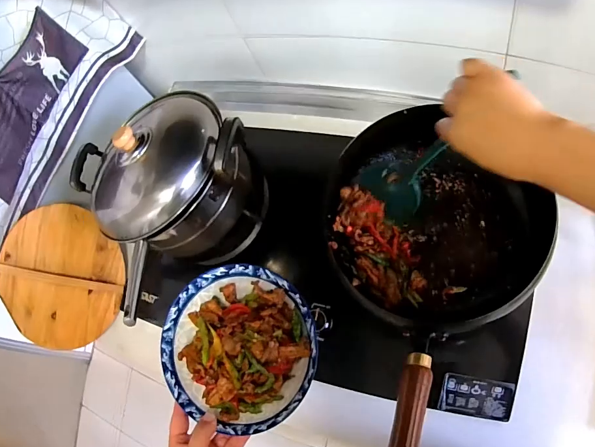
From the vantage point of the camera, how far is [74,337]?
683 millimetres

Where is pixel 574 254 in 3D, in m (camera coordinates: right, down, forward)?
(0.453, 0.048, 0.546)

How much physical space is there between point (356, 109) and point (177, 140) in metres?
0.368

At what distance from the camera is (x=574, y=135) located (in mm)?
226

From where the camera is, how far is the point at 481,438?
1.566ft

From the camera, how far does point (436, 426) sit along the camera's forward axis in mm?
504

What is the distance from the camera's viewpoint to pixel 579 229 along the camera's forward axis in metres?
0.561

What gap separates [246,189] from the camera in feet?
2.099

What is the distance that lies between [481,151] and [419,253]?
0.889ft

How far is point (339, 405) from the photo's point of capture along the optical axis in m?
1.282

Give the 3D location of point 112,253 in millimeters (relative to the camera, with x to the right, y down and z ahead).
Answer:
(-372, 55, 738)

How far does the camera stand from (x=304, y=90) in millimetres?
815

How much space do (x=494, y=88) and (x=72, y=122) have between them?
2.458 ft

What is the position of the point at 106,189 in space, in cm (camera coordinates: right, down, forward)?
(-29.7, -5.4, 56.7)

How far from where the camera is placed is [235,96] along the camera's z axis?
94.0cm

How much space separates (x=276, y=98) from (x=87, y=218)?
0.473m
